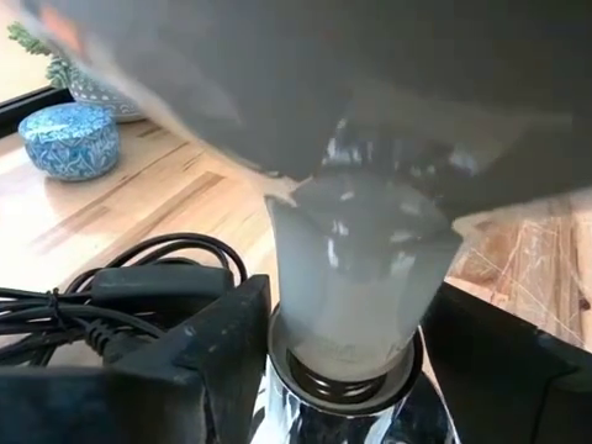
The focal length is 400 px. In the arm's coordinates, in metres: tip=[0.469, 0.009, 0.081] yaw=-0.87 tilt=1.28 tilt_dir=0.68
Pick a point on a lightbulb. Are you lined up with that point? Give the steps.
Lightbulb: pixel (352, 284)
Going straight down, the gripper lands at: (313, 437)
Offset right in the picture ≈ -0.003 m
Offset up in the picture ≈ -0.027 m (as if seen from straight overhead; perspective puts the point's pixel above the landing spot)
Picture right, in the arm's axes = (cos(yaw), sin(yaw)) = (cos(-0.87), sin(-0.87)) = (0.645, -0.764)
Picture up, in the arm's axes = (-sin(yaw), cos(yaw)) = (0.764, 0.645)
Move = offset right · picture right + offset up · picture up = -0.003 · (0.645, -0.764) + (-0.027) · (0.764, 0.645) = (-0.023, -0.015) m
Target = tip + move = (0.469, 0.009) + (-0.023, -0.015) = (0.446, -0.006) m
Length of the move = √((-0.023)² + (-0.015)²) = 0.027 m
Lined up (within 0.02 m)? 0.027 ≥ 0.02, so no
